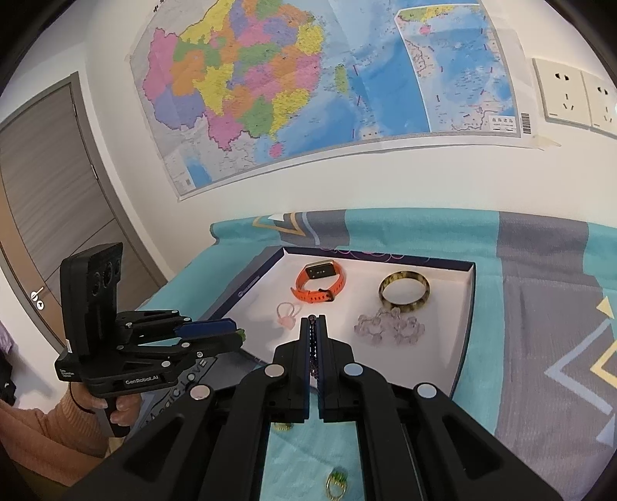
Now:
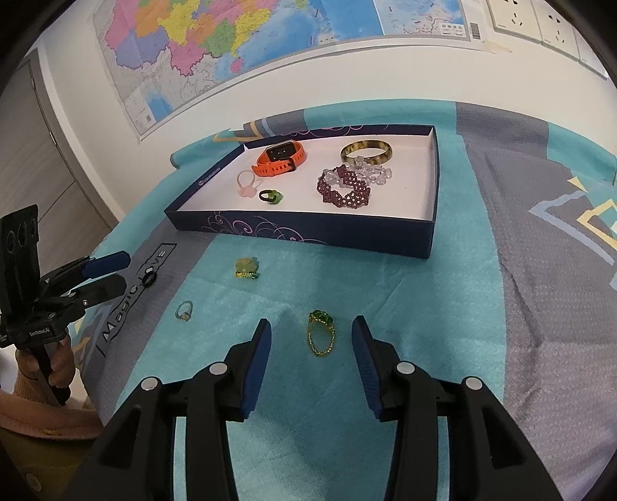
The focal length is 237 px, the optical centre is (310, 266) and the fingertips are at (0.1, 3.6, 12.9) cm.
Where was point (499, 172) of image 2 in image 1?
[528, 315]
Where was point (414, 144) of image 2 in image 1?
[453, 278]
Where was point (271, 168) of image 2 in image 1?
[309, 297]
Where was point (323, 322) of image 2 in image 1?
[338, 484]
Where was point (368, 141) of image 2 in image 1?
[408, 272]
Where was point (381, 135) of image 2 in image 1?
[420, 267]
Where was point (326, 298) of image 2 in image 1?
[345, 459]
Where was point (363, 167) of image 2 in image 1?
[398, 318]
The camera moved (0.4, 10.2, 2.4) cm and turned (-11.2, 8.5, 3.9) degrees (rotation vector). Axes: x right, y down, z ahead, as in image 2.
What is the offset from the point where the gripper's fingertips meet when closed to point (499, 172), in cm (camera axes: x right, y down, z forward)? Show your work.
In image 1: (528, 315)
Lens distortion: too large to triangulate
Estimated depth ≈ 17.5 cm
Right of the camera ≈ 19.9 cm
Down from the camera ≈ -9.9 cm
From the fingertips = (right, down, depth) - fingertips = (19.9, -9.9, 17.5) - (0.1, 3.6, 12.9) = (19.8, -13.5, 4.6) cm
Is that point where the fingertips would close? no
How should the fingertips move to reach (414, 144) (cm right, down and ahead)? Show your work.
In image 1: (453, 278)
Lens distortion: too large to triangulate
Estimated depth ≈ 23.8 cm
Right of the camera ≈ 12.6 cm
Down from the camera ≈ -14.7 cm
From the fingertips = (right, down, depth) - fingertips = (12.6, -14.7, 23.8) - (0.1, 3.6, 12.9) = (12.5, -18.3, 10.9) cm
Is that point where the fingertips would close? no
